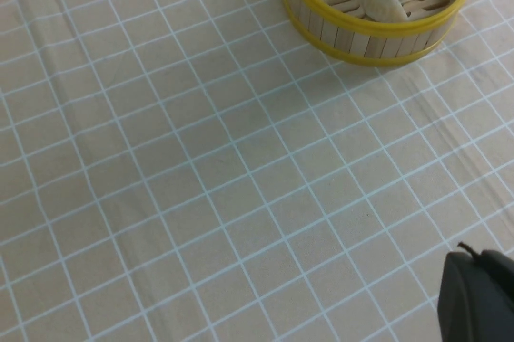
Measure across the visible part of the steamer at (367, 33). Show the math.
Real size: about 17.4 cm
Opposite edges: (300, 33), (446, 33)
Size in pixels = 446 - 300 = 146 px
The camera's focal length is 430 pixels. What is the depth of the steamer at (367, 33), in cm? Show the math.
Distance from the camera = focal length * real size / size in pixels = 430 * 17.4 / 146 = 51.2 cm
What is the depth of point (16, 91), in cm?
45.4
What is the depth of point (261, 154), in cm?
46.0
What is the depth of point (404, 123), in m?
0.496
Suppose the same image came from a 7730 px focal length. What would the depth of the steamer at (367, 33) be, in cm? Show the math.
Distance from the camera = focal length * real size / size in pixels = 7730 * 17.4 / 146 = 921.2 cm
